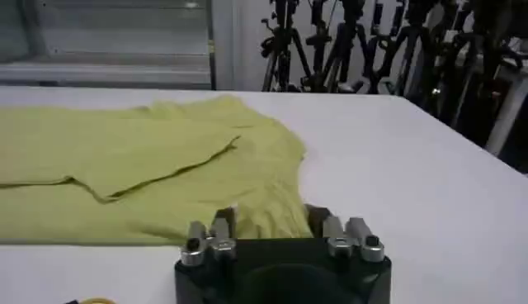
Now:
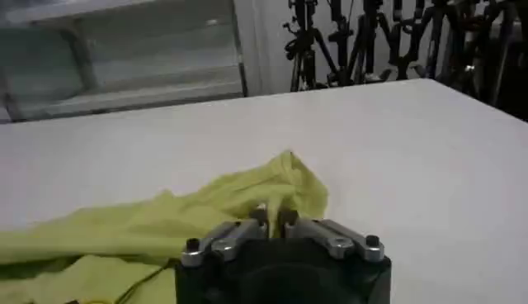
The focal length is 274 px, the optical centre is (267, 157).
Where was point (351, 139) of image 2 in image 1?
[317, 153]
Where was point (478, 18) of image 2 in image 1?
[448, 45]
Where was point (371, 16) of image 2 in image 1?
[350, 26]
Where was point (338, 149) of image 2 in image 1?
[302, 164]
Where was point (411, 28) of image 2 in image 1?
[386, 44]
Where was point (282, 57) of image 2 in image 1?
[257, 53]
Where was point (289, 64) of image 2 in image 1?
[264, 61]
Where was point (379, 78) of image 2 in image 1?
[351, 88]
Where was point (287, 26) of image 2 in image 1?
[266, 21]
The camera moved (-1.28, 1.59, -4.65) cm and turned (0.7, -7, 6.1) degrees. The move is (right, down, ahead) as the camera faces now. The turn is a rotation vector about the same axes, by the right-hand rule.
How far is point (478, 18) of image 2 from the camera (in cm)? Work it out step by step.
Match in image 1: (448, 45)
Lens distortion: small
Without the rotation = (448, 45) rotated by (-0.7, 7, -6.1) degrees = (485, 17)
Shift in x = 485 - 478 = 7 px, too small to triangulate
Depth by eye ≈ 102.7 cm
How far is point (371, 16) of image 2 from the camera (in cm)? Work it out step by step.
Match in image 1: (350, 26)
Lens distortion: small
Without the rotation = (350, 26) rotated by (-0.7, 7, -6.1) degrees = (372, 14)
Shift in y = 14 - 16 = -2 px, too small to triangulate
Depth by eye ≈ 108.3 cm
